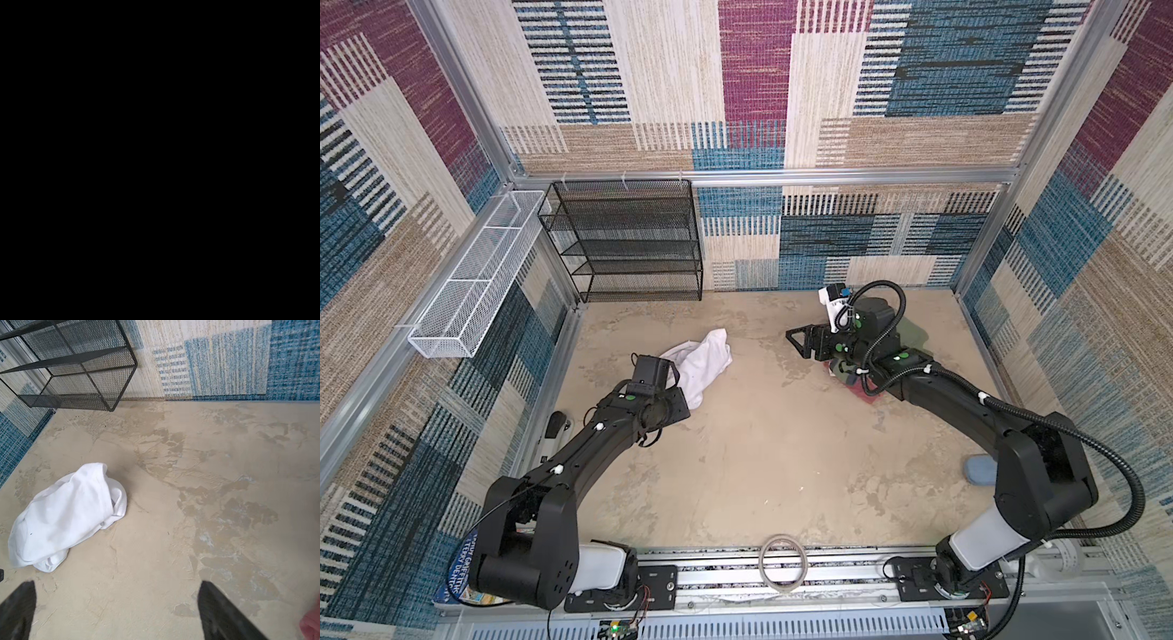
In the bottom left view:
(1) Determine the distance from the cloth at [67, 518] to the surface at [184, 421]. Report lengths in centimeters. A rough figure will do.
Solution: 28 centimeters
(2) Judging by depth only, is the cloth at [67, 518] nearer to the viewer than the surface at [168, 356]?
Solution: yes
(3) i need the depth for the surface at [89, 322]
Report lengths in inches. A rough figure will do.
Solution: 16 inches
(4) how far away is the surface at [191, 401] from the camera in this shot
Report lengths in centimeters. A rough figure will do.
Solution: 48 centimeters
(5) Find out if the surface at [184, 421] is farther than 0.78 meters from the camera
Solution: no
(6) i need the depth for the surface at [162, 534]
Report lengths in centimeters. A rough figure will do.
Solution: 33 centimeters
